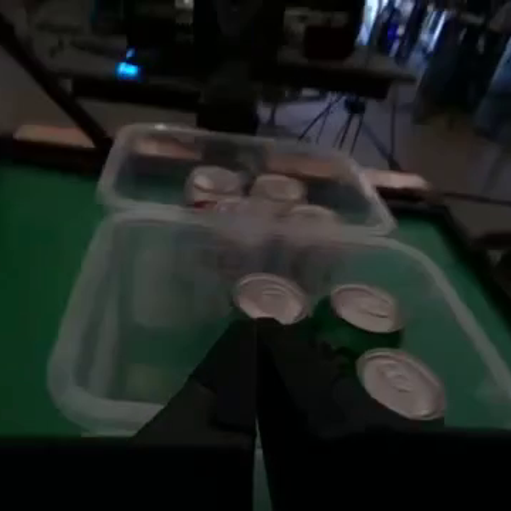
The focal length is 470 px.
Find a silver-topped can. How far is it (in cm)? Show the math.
Pixel: (268, 297)
Endpoints: (233, 290), (308, 305)
Size in pixels = √((308 - 233)² + (305 - 290)²) = 76 px
Actual size ≈ 5.4 cm
Depth = focal length × actual size / size in pixels = 470 × 5.4 / 76 = 33.4 cm
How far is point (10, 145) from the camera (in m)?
0.721
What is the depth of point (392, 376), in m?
0.275
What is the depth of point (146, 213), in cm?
37.1
